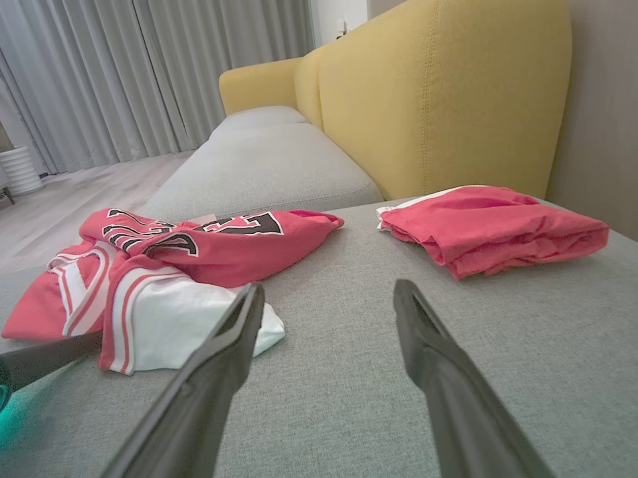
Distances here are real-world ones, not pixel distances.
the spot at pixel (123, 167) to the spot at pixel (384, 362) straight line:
3.69 meters
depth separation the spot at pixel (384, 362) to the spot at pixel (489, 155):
0.40 meters
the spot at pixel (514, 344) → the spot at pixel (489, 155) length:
0.49 meters
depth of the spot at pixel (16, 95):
3.16 meters
